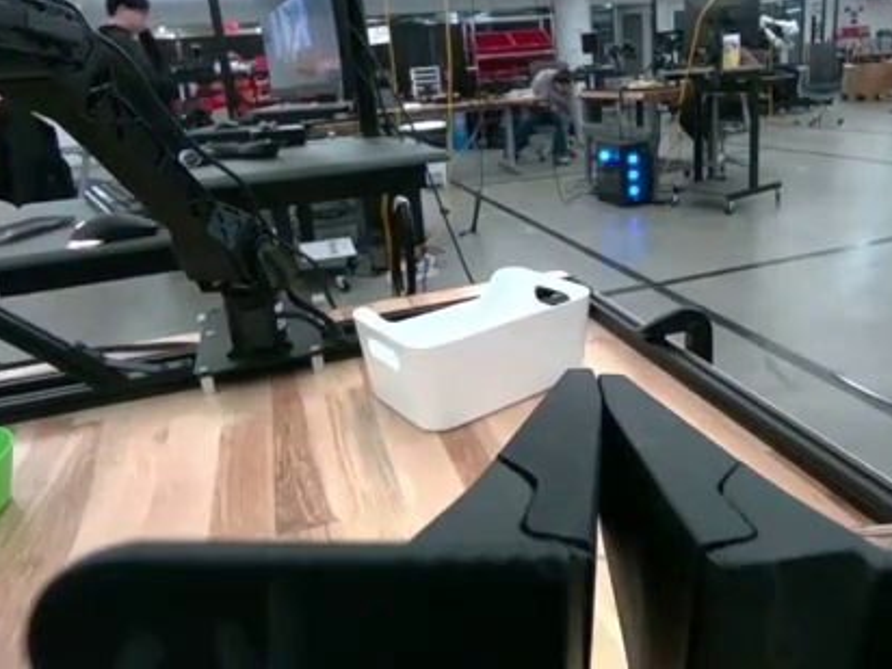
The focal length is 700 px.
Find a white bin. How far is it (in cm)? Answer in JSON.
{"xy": [457, 362], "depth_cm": 57.2}
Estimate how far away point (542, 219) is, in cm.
500.5
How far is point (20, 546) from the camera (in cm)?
47.4
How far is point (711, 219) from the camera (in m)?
4.70
